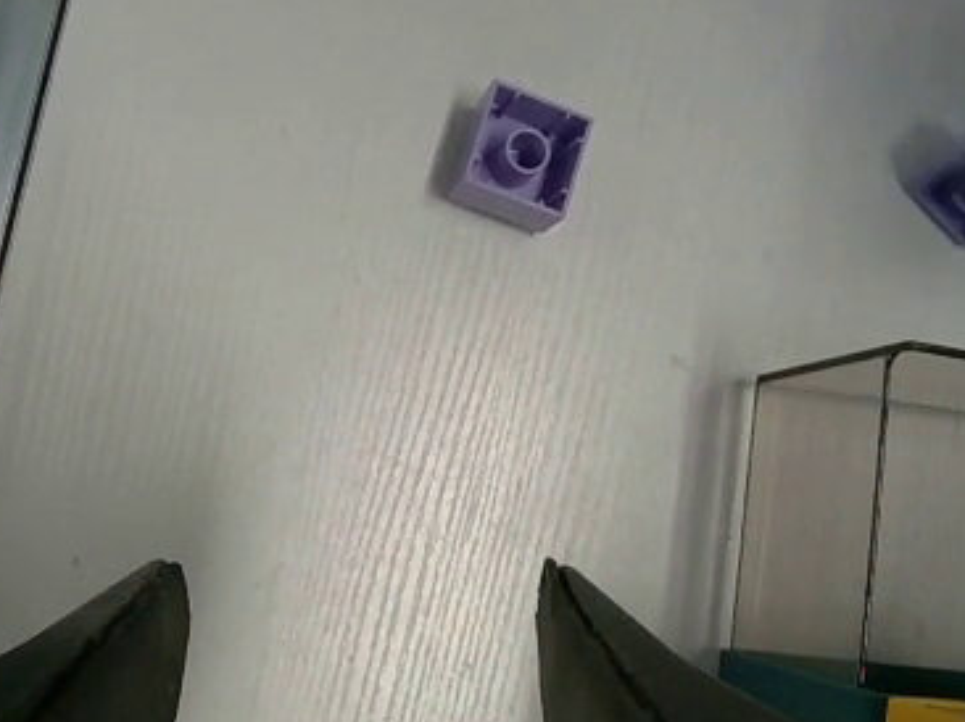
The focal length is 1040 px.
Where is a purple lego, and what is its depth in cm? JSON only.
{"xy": [518, 167], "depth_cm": 29.4}
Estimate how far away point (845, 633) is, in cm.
33.5
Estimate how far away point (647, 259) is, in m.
0.325
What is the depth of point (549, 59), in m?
0.320
